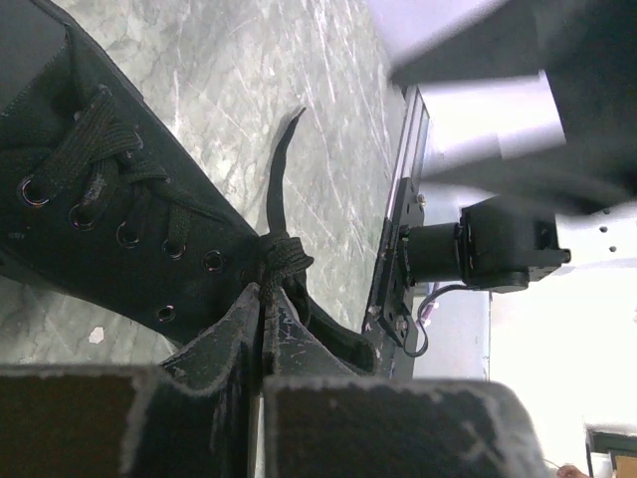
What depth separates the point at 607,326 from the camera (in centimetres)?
190.5

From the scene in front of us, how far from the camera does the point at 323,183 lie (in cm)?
36.3

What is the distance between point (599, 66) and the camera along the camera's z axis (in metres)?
0.174

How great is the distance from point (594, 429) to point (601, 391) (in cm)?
24.3

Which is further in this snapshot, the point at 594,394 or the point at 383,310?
the point at 594,394

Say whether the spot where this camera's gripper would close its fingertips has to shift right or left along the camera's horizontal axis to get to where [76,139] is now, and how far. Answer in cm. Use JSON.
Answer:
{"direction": "left", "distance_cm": 5.4}

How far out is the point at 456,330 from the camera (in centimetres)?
68.4

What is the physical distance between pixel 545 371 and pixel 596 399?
28.3 cm

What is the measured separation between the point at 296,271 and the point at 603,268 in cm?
34.7

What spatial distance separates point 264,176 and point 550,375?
7.472ft

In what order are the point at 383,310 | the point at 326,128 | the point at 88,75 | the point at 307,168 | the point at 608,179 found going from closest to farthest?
the point at 88,75, the point at 608,179, the point at 307,168, the point at 326,128, the point at 383,310

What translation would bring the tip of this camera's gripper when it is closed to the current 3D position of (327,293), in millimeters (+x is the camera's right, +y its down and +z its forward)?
(25, 25, 196)

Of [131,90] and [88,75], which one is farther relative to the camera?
[131,90]

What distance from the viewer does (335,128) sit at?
15.60 inches

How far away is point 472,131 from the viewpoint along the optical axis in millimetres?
695

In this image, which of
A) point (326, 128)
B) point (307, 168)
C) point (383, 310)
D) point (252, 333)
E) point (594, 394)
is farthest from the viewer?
point (594, 394)

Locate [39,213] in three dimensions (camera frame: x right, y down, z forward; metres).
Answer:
(-0.082, -0.007, 0.119)

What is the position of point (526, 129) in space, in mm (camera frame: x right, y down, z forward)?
(310, -164, 671)

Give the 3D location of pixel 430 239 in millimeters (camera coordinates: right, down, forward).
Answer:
(115, 1, 459)

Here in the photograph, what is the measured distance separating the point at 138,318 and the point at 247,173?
140mm

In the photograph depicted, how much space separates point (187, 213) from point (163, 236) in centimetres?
1.2

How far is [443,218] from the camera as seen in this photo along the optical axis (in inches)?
26.49

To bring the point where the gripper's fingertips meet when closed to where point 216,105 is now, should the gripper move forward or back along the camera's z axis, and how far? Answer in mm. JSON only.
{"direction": "forward", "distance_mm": 107}

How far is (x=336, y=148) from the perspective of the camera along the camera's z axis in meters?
0.391

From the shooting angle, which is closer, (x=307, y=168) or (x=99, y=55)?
(x=99, y=55)

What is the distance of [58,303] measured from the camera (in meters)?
0.159

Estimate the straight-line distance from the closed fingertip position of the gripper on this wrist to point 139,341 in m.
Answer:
0.080
